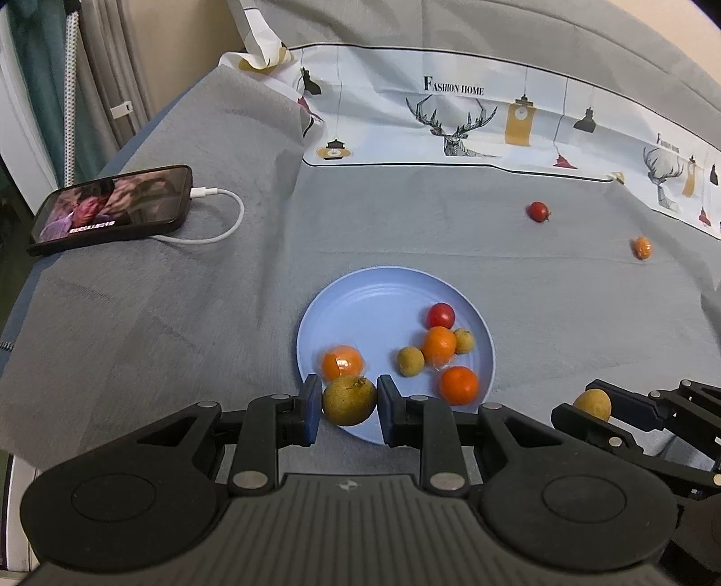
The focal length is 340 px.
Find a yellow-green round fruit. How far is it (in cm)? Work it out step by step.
Location: (349, 397)
Edges: (349, 375), (349, 425)
Span in the image = 425 - 375 = 50 px
True span ~ 2.1 cm
Depth = focal length * true span / span in the image = 340 * 2.1 / 50 = 14.3 cm
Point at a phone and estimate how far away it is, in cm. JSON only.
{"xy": [129, 206], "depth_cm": 21.2}
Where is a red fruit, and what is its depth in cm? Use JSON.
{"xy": [441, 314], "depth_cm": 33.7}
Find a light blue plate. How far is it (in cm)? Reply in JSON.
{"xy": [374, 310], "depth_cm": 35.5}
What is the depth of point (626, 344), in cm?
34.2
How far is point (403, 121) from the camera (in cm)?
57.6
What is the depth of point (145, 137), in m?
0.287
